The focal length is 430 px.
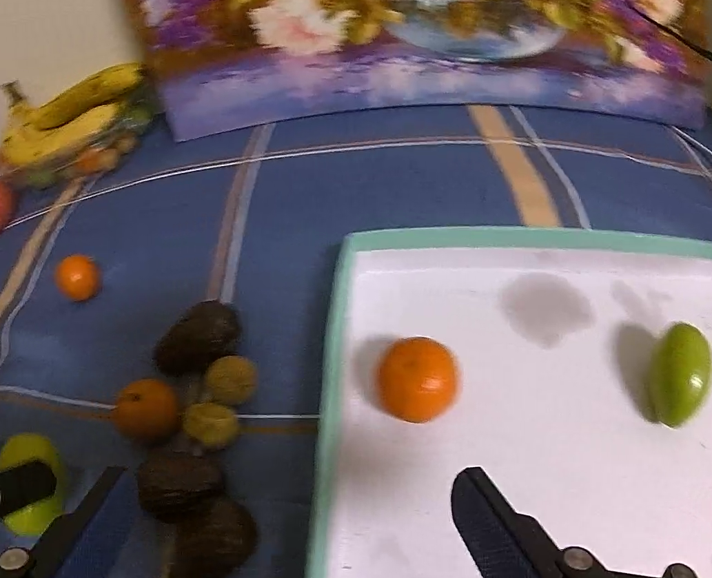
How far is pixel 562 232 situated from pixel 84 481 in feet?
1.00

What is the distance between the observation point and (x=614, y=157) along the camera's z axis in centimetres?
30.5

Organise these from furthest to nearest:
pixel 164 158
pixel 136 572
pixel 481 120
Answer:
pixel 164 158 → pixel 481 120 → pixel 136 572

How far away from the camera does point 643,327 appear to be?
8.18 inches

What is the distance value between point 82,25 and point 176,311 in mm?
398

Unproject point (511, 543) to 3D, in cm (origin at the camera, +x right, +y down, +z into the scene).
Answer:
(3.4, 5.1, 7.2)

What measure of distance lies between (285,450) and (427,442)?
0.07 metres

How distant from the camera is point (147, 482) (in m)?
0.16

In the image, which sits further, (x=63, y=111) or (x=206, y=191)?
(x=63, y=111)

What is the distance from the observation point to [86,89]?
0.35 meters

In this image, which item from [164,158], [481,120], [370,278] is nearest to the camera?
[370,278]

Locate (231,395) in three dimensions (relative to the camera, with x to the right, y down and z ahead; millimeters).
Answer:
(-61, 52, 197)

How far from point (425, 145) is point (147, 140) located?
304 millimetres

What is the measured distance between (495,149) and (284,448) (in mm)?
268

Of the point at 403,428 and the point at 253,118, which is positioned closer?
the point at 403,428

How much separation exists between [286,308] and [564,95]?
341 mm

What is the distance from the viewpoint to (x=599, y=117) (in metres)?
0.35

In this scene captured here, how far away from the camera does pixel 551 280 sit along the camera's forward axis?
0.23 metres

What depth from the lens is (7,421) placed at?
8.24 inches

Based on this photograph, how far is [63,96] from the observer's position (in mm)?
355

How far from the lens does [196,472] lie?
16.5cm

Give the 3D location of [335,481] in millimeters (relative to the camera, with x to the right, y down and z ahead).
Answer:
(-8, 85, 173)

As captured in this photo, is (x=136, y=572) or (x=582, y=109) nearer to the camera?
(x=136, y=572)
